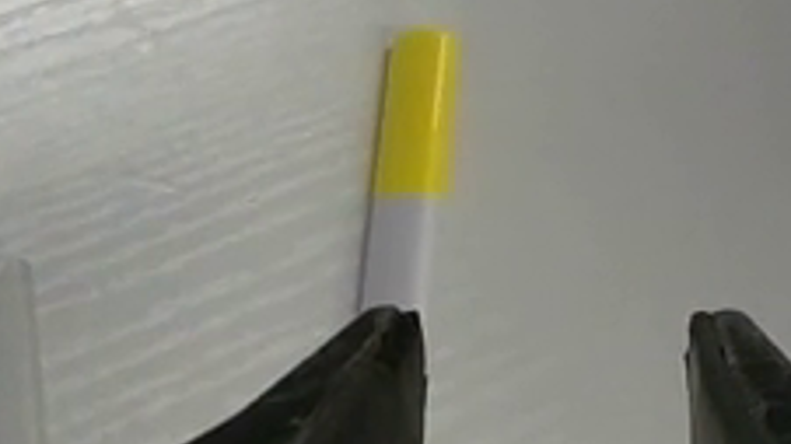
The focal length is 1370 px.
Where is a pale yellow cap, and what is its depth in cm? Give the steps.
Position in the image: (421, 68)
Endpoints: (411, 192), (422, 28)
Size in pixels = √((422 - 411)² + (192 - 28)²) = 164 px
Actual size ≈ 2.9 cm
Depth = focal length × actual size / size in pixels = 1370 × 2.9 / 164 = 24.2 cm
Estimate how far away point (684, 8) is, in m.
0.280
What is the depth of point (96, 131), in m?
0.212
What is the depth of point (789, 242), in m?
0.283
